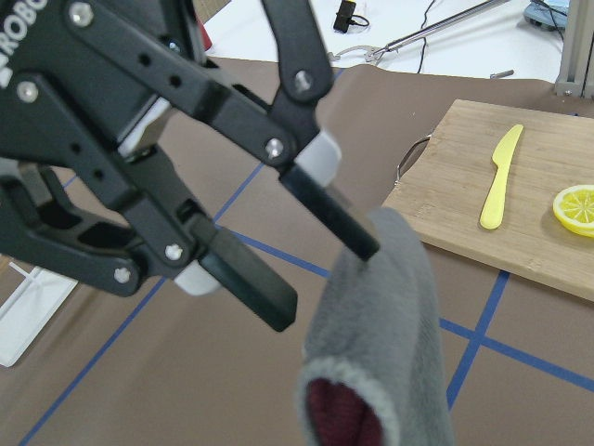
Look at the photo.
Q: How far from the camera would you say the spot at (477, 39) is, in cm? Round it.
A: approx. 91cm
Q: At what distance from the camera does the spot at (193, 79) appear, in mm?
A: approx. 114mm
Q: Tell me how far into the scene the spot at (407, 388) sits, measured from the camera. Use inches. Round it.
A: approx. 6in
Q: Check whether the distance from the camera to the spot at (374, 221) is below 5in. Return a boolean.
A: false
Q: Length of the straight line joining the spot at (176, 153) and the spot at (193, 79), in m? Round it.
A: approx. 0.72m
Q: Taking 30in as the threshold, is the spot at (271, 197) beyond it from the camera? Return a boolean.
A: false
